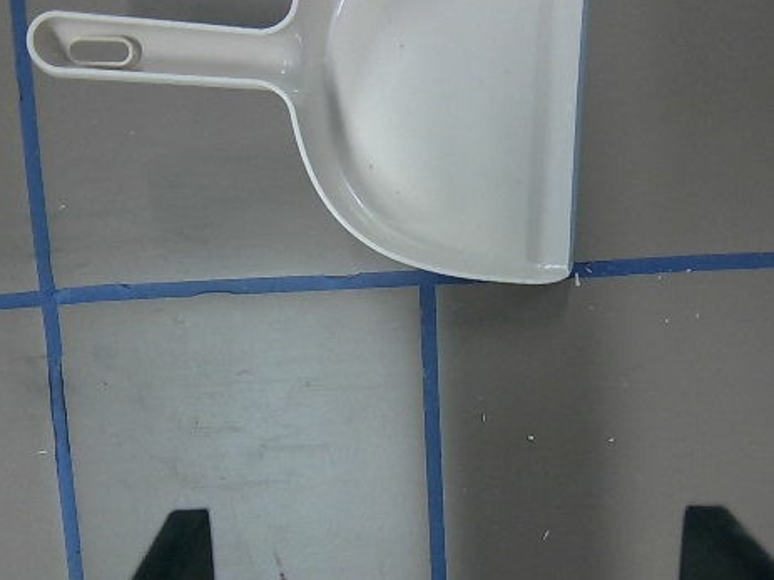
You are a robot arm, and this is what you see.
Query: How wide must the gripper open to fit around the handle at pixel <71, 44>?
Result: about 0.03 m
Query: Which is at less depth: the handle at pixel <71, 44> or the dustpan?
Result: the handle
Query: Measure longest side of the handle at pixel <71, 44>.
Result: about 0.14 m
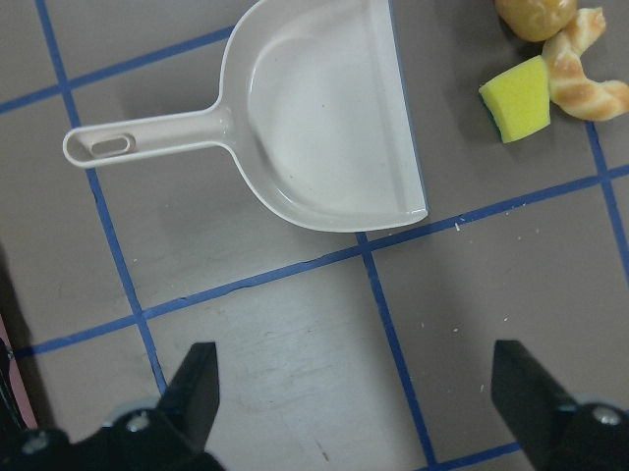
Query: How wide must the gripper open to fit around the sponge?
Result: about 0.05 m
